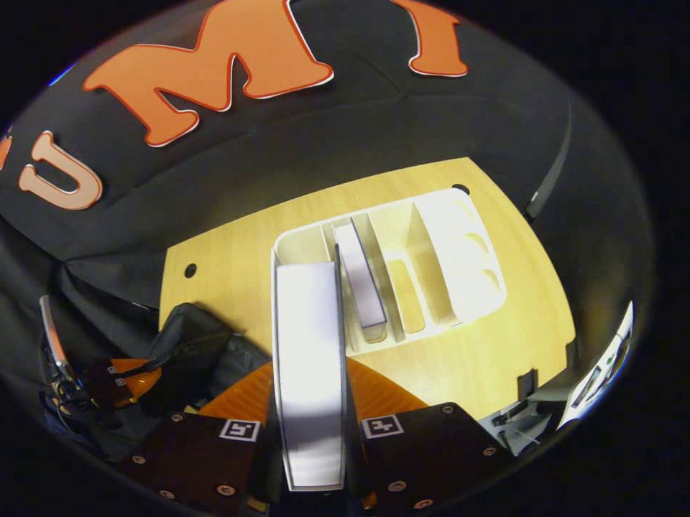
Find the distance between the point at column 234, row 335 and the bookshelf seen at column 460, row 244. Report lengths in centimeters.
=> About 51.0 centimetres.
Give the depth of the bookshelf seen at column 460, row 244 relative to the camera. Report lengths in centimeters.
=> About 37.3 centimetres from the camera.
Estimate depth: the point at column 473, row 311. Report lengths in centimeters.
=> 32.0 centimetres or so.
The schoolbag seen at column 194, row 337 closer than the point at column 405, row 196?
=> yes
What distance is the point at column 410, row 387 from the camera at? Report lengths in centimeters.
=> I'd say 40.1 centimetres.
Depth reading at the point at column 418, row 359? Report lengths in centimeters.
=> The point at column 418, row 359 sits about 42.5 centimetres away.
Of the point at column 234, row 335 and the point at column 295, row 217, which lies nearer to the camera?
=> It looks like the point at column 234, row 335 is nearer.
